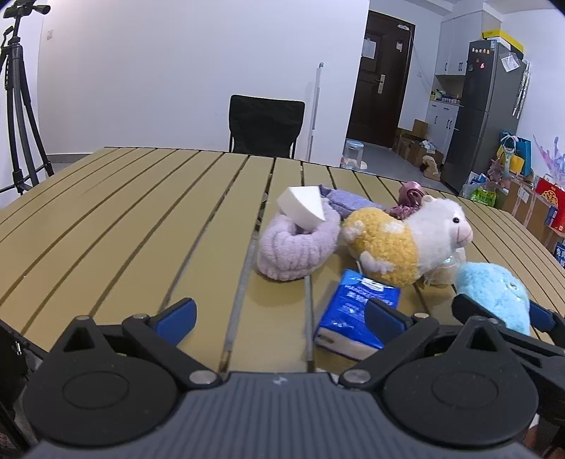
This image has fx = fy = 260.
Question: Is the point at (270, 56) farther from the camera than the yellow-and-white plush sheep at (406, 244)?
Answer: yes

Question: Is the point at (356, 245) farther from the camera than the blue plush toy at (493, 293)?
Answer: yes

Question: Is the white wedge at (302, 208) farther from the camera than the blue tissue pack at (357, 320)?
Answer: yes

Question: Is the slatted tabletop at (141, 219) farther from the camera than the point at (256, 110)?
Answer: no

